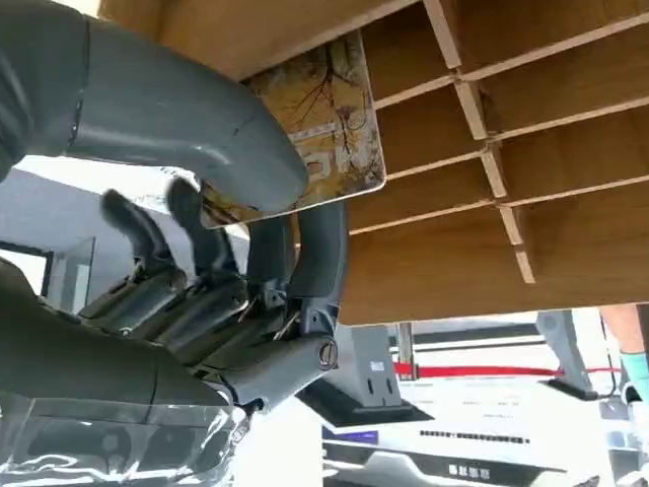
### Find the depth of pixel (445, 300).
About 8.6 inches.

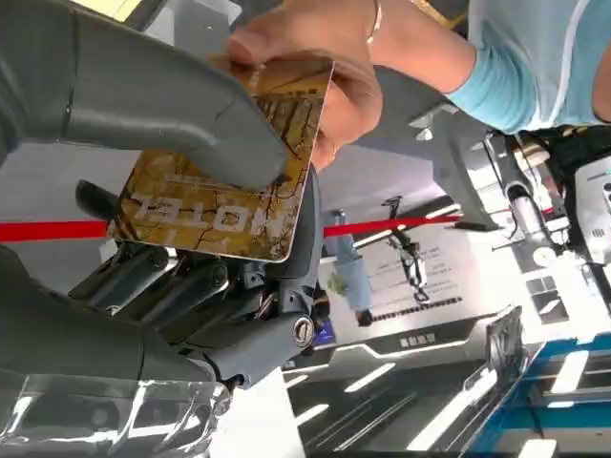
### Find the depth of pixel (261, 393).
About 138.1 inches.

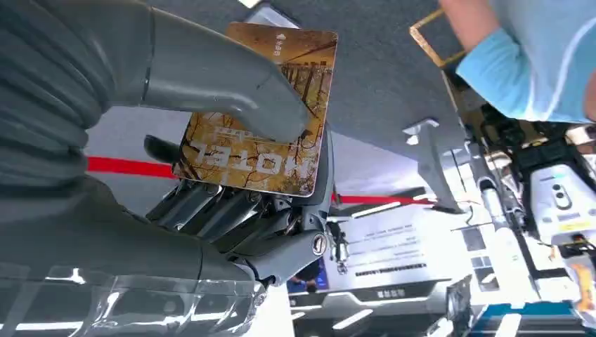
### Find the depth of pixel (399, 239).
About 269.1 inches.

